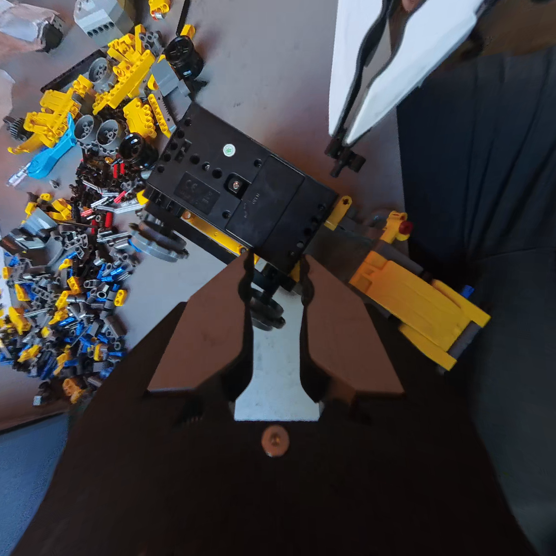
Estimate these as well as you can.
which one is more distant point (477, 236) or the black gear wheel @ (266, 311)

point (477, 236)

Is the separation between the yellow scoop @ (418, 303) and the camera under 24 cm? Write 1 for yes and 0 for no.

1

Distance from the yellow scoop @ (418, 303) to the worktop @ (270, 75) (cm)? Roughly is fine. Just the number.

24

Looking at this photo, what's the depth of point (475, 6) (cm)? Roughly is fine. Just the number.

9

How far does the camera sit from the worktop @ (270, 75) (cm)? Roughly is fine. Just the number.

22

